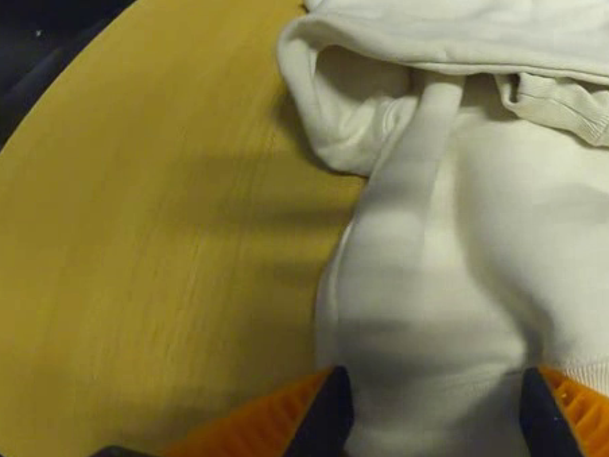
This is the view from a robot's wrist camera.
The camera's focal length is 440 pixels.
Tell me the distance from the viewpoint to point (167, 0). 18.6 inches
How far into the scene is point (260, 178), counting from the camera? 8.8 inches
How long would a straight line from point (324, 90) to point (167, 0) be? 16.3 inches
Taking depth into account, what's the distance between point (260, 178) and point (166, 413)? 5.4 inches
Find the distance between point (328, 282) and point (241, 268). 1.8 inches
